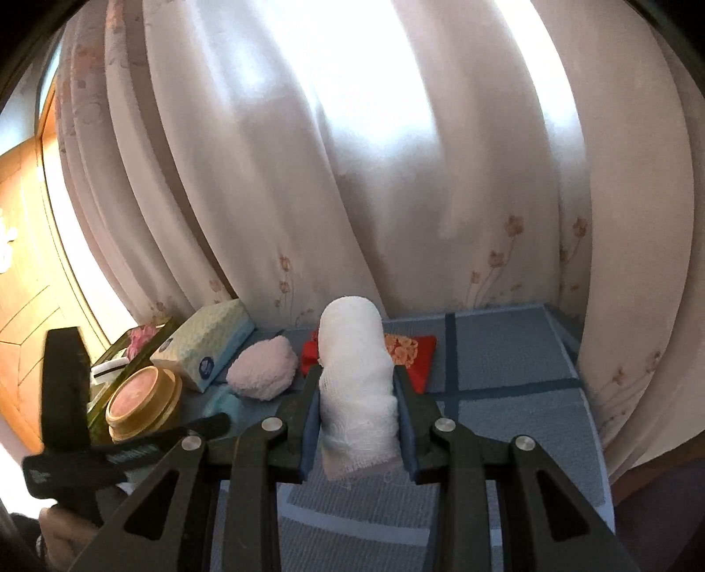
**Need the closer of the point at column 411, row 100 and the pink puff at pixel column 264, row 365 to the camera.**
I'd say the point at column 411, row 100.

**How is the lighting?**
Bright light comes through the curtains from behind, leaving the foreground dimmer.

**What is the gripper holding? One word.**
Gauze

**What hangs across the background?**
Pale curtains with a floral pattern

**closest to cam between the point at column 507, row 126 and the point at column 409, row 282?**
I'd say the point at column 507, row 126.

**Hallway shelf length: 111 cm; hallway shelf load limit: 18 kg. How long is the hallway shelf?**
111 cm

